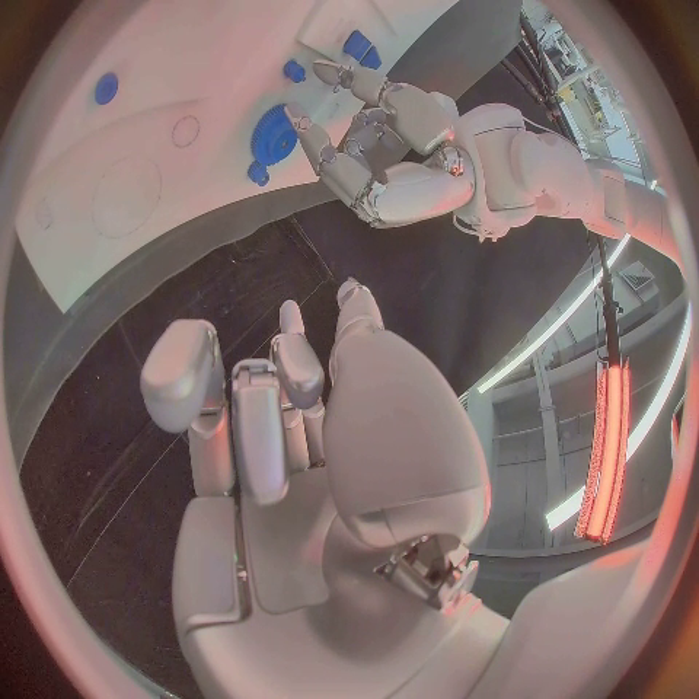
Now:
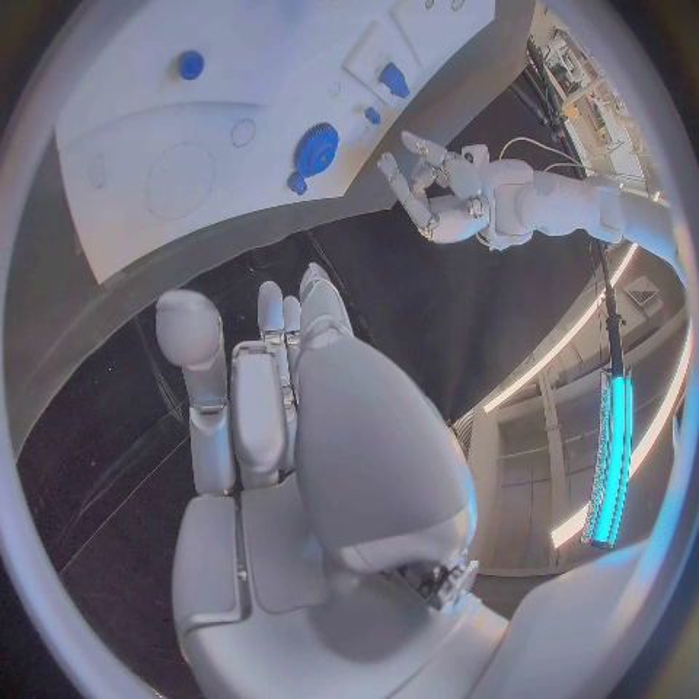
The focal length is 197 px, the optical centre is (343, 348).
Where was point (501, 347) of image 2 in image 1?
[495, 329]
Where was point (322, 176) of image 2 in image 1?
[286, 163]
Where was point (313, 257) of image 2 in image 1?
[300, 244]
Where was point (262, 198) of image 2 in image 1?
[222, 194]
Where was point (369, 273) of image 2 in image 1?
[356, 256]
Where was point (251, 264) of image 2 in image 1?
[232, 255]
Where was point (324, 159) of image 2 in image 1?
[284, 144]
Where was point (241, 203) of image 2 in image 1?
[198, 203]
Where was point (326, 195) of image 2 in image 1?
[298, 182]
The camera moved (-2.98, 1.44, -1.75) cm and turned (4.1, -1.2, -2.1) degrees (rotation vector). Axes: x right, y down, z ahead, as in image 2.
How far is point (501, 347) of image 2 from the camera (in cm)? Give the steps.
In image 1: (495, 329)
Lens distortion: too large to triangulate
Estimated depth ≈ 81.9 cm
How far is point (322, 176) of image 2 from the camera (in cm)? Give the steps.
In image 1: (286, 163)
Lens distortion: too large to triangulate
Estimated depth ≈ 25.1 cm
